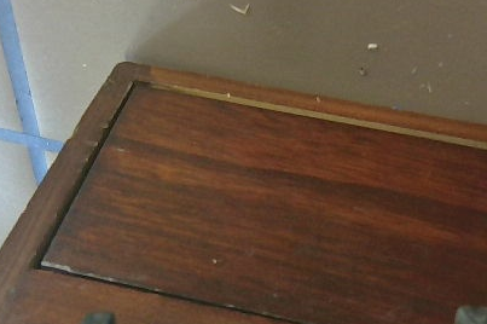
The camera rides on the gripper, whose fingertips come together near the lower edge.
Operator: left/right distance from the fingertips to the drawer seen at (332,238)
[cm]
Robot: Something like 1.9 cm to the right.
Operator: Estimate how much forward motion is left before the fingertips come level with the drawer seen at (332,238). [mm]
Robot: 45 mm.
